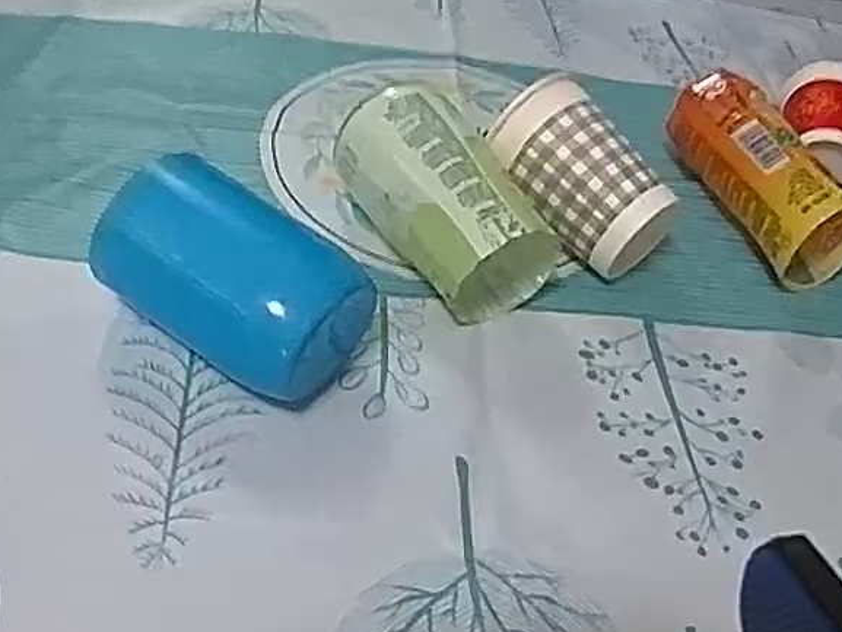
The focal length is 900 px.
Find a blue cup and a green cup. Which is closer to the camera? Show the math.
Blue cup: pixel (232, 276), depth ≈ 41.5 cm
Green cup: pixel (445, 197), depth ≈ 47.6 cm
Compare the depths: 41.5 < 47.6
Closer: blue cup
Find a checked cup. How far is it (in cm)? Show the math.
Position in the image: (581, 191)
Edges: (514, 99), (647, 254)
Size in the image = √((647 - 514)² + (254 - 99)²) = 204 px
Actual size ≈ 12.2 cm
Depth = focal length · actual size / size in the image = 900 · 12.2 / 204 = 53.8 cm
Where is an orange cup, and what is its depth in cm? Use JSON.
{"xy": [765, 177], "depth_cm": 54.8}
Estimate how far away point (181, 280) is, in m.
0.420
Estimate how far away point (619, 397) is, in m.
0.475
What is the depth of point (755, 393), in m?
0.487
